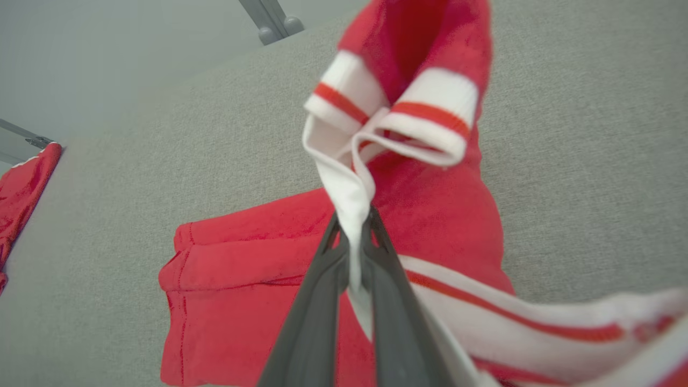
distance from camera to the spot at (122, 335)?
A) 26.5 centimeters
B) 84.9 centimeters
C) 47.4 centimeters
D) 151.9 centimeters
A
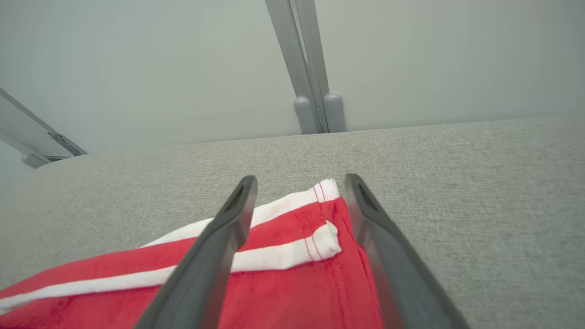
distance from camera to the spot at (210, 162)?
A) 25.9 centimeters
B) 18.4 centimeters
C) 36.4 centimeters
A
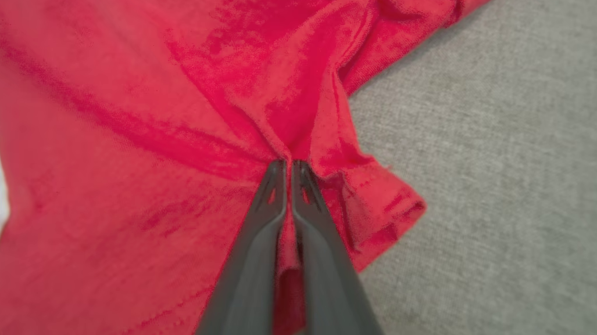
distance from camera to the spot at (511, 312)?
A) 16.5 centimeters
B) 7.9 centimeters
B
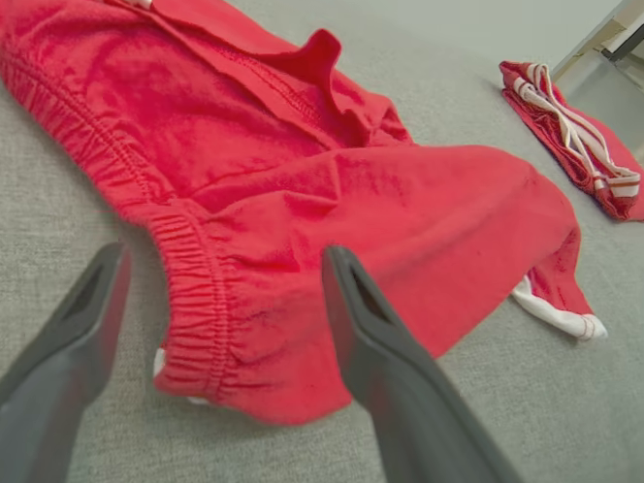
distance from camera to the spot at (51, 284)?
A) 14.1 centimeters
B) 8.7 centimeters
A
